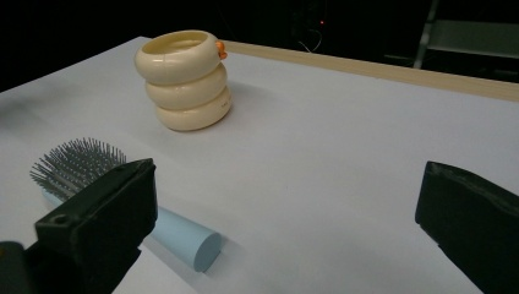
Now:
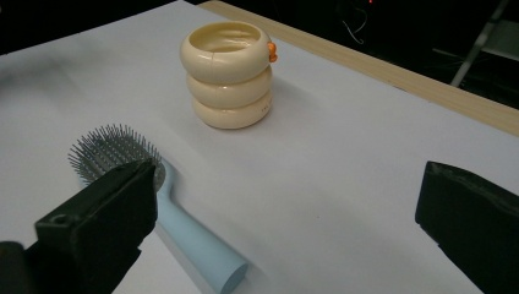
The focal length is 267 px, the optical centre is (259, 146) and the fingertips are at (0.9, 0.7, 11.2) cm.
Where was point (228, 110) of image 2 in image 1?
[189, 111]
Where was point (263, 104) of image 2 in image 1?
[223, 101]
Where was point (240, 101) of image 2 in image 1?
[199, 99]
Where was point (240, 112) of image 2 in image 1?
[201, 110]
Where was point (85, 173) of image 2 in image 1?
[49, 186]
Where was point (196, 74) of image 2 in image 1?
[152, 77]
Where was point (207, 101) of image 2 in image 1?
[167, 104]
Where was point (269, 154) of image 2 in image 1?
[235, 144]
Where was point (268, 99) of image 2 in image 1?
[227, 96]
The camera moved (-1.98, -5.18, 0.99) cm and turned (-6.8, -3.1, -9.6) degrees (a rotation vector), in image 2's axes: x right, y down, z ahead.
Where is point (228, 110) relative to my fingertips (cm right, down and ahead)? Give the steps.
Match in image 1: (189, 111)
Lens distortion: small
With the camera's turn undone = (189, 111) rotated by (6.8, 3.1, 9.6) degrees = (212, 69)
Shift in y = 69 - 110 = -41 px
Pixels from centre = 69 - 146 = -77 px
Depth = (focal length × move down - pixels from centre × move ahead) / shift = (267 × (-5.18) - (-77) × 0.99) / (-41) = (-1383.06 - (-76.23)) / (-41) = -1306.83 / (-41) = 31.9 cm
Right of the camera = (x - centre x) × depth / focal length = (228 - 259) × 31.9 / 267 = -3.7 cm
Down from the camera = (y - centre y) × depth / focal length = (110 - 146) × 31.9 / 267 = -4.3 cm
From the fingertips = (right, down, depth) - fingertips = (-3.7, -4.3, 31.9) - (0.9, 0.7, 11.2) = (-4.6, -5.0, 20.7) cm
Would the fingertips close on that exact spot? no
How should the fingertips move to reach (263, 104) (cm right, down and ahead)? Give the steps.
Match in image 1: (223, 101)
Lens distortion: small
With the camera's turn undone = (223, 101) rotated by (6.8, 3.1, 9.6) degrees = (248, 64)
Shift in y = 64 - 104 = -40 px
Pixels from centre = 64 - 146 = -82 px
Depth = (focal length × move down - pixels from centre × move ahead) / shift = (267 × (-5.18) - (-82) × 0.99) / (-40) = (-1383.06 - (-81.18)) / (-40) = -1301.88 / (-40) = 32.5 cm
Right of the camera = (x - centre x) × depth / focal length = (263 - 259) × 32.5 / 267 = 0.5 cm
Down from the camera = (y - centre y) × depth / focal length = (104 - 146) × 32.5 / 267 = -5.1 cm
From the fingertips = (right, down, depth) - fingertips = (0.5, -5.1, 32.5) - (0.9, 0.7, 11.2) = (-0.4, -5.8, 21.3) cm
Would the fingertips close on that exact spot? no
